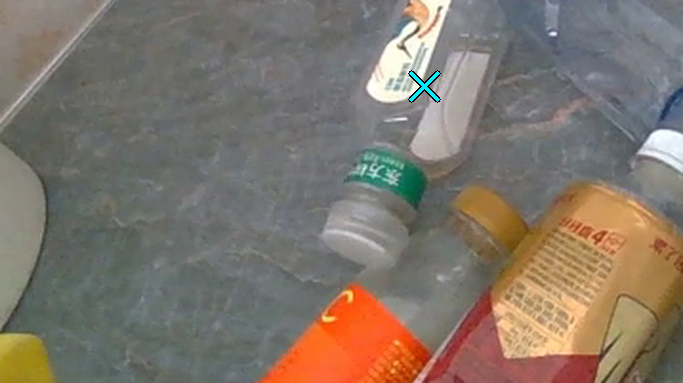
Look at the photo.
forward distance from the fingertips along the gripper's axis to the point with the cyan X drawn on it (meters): 0.274
